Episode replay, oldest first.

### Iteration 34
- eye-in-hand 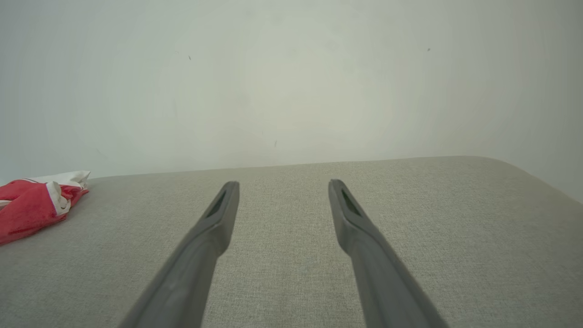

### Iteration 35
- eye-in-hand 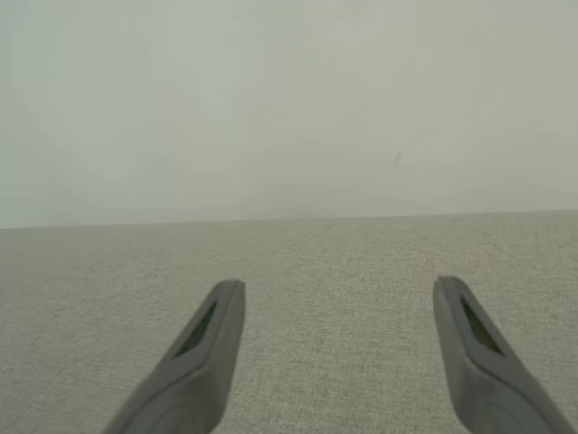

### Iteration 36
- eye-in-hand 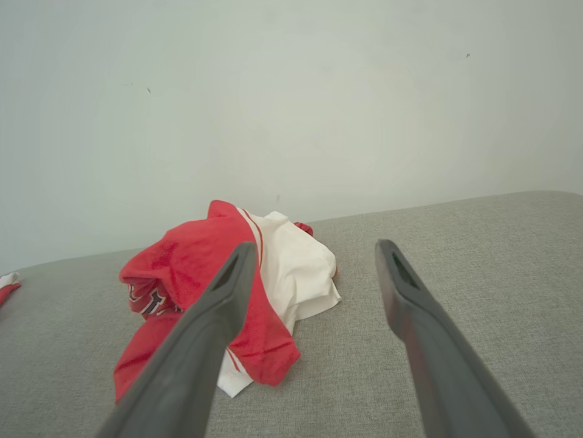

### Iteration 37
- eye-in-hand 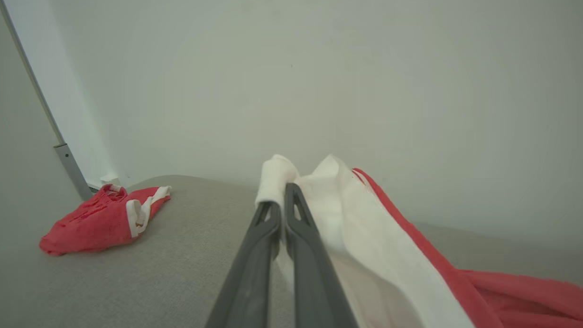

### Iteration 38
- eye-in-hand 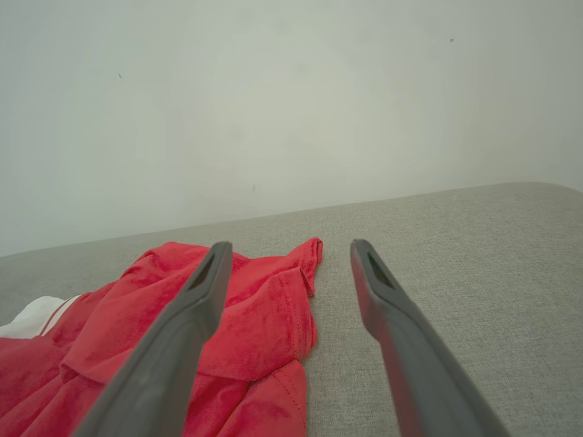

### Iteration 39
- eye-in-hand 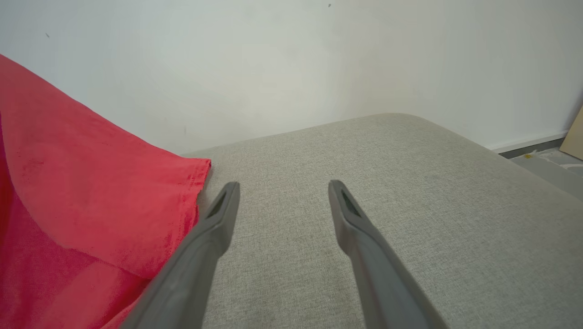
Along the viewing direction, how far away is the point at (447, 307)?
14.8 centimetres
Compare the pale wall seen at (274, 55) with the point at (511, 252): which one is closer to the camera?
the point at (511, 252)
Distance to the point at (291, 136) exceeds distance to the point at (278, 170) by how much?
10.8 centimetres
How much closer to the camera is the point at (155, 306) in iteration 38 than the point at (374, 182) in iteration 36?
36.2 centimetres
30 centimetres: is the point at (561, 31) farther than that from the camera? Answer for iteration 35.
yes
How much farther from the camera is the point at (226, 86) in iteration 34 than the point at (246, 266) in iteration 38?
28.0 centimetres
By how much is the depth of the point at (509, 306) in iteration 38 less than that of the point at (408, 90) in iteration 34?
32.2 centimetres
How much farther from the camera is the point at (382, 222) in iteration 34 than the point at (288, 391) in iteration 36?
7.7 centimetres
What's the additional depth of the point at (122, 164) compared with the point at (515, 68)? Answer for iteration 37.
68.7 centimetres
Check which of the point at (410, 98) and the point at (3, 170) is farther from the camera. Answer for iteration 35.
the point at (3, 170)
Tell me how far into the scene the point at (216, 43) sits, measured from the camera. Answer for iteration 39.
46.7 centimetres
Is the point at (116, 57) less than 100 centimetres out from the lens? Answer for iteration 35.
yes
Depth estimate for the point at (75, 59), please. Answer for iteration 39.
43.6 centimetres
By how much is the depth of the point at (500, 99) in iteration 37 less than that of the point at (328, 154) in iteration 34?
26.1 centimetres
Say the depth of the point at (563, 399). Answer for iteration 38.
15.4 centimetres
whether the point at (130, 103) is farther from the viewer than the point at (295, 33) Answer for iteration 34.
yes
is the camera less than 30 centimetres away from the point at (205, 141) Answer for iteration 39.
no
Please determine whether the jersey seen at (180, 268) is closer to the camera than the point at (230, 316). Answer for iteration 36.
no
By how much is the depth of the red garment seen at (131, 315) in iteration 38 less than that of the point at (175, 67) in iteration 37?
46.4 centimetres
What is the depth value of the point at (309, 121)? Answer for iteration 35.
53.3 centimetres
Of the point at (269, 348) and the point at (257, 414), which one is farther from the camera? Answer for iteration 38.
the point at (269, 348)
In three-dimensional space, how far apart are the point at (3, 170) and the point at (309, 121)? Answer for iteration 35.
46.3 centimetres
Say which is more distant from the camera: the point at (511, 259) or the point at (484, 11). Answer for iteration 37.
the point at (484, 11)
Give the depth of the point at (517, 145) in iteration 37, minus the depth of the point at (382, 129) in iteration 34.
-20.9 centimetres
